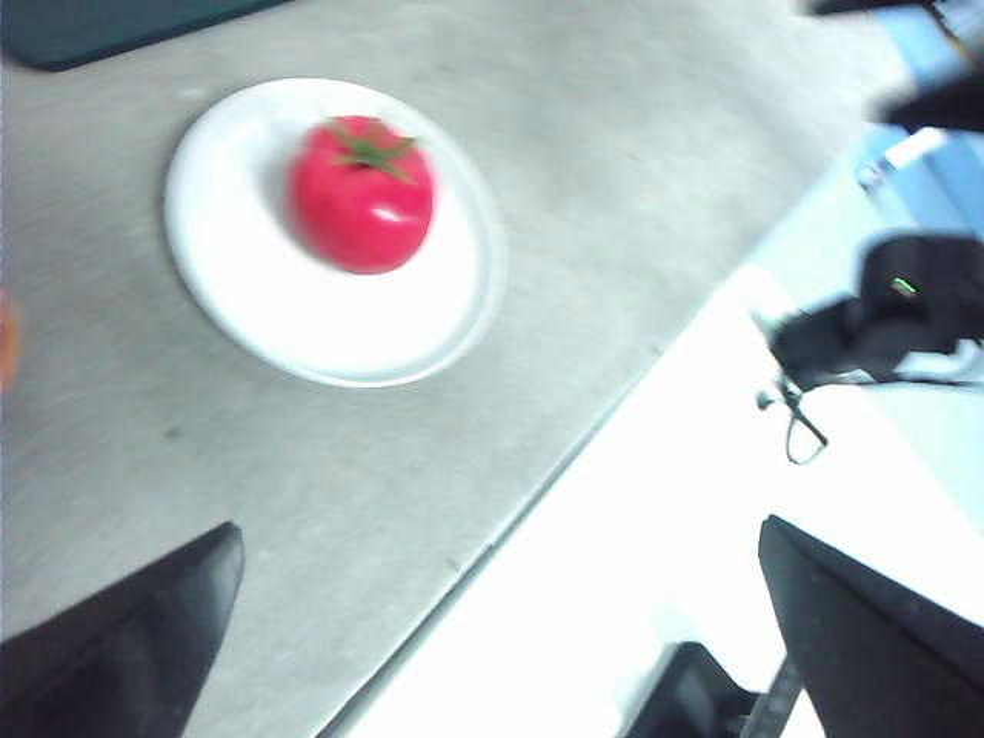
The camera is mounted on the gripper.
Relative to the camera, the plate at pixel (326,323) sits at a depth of 38.9 cm.
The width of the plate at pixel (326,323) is 19.5 cm.
